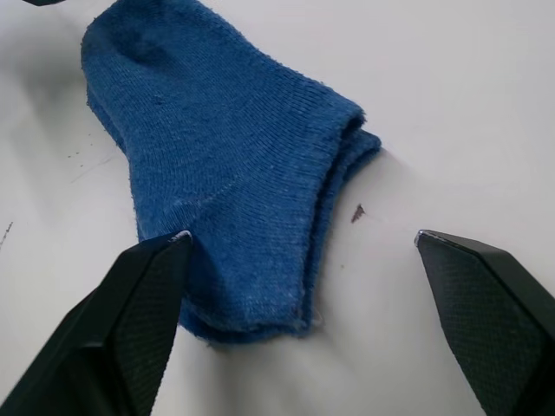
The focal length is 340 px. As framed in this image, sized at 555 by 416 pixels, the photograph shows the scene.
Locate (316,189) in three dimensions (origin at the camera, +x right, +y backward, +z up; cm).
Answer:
(1.2, -10.0, 0.6)

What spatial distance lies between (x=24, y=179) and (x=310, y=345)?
15.3 cm

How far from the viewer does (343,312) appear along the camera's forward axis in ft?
0.310

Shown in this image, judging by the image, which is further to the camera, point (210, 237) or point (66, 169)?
point (66, 169)

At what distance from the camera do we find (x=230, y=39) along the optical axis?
0.464 ft

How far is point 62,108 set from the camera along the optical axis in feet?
0.580

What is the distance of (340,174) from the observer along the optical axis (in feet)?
0.347

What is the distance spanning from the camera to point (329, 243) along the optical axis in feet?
0.340

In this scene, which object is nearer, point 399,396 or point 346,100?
point 399,396

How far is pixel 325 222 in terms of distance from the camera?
0.101 m

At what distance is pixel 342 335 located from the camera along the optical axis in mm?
92

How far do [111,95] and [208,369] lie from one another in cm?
11.1

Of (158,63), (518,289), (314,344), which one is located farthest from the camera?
(158,63)

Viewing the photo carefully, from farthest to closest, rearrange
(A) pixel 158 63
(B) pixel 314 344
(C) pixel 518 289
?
(A) pixel 158 63
(B) pixel 314 344
(C) pixel 518 289

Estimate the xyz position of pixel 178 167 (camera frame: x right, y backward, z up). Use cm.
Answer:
(-3.3, -11.4, 1.4)

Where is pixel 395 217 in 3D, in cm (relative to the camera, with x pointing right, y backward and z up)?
(3.6, -10.4, -0.3)

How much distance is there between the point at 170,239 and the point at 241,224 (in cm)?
2.3

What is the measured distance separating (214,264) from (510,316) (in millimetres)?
72

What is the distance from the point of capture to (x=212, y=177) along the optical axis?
0.364 feet

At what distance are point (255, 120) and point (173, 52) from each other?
0.202 ft

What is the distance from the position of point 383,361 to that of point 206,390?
0.049 metres

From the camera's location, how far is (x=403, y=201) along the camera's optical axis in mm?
105

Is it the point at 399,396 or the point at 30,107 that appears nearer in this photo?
the point at 399,396
